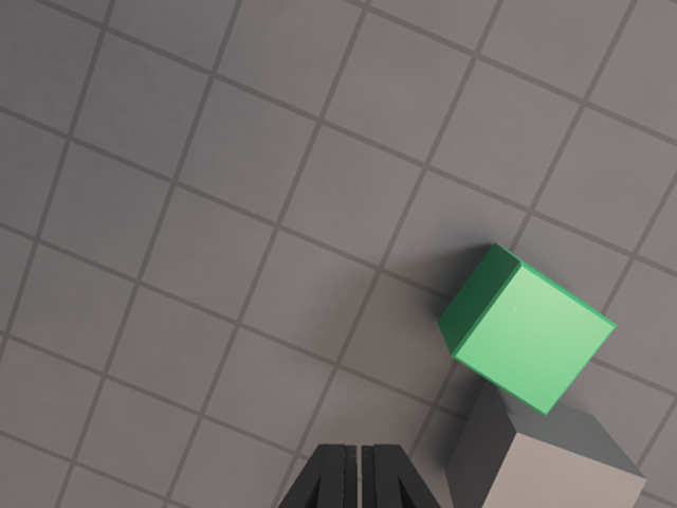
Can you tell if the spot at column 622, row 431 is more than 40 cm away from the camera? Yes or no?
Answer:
no
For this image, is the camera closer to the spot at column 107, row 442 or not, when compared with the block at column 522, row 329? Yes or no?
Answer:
no
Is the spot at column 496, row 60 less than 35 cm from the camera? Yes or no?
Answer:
yes
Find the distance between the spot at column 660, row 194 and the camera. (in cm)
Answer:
23.2 cm
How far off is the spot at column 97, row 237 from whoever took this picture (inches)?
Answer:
9.7 in
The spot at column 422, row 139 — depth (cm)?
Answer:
23.2 cm
